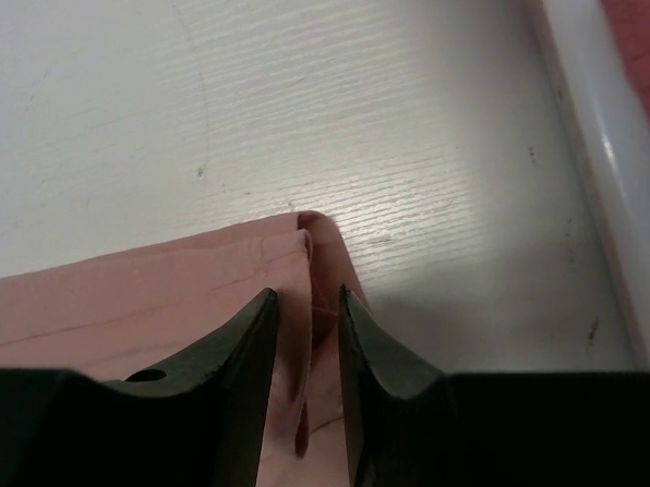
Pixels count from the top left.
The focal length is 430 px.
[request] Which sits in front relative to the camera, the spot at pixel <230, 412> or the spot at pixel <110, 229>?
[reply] The spot at pixel <230, 412>
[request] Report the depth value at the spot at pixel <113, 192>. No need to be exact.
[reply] 225 mm
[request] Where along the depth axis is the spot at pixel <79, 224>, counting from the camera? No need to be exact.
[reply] 228 mm
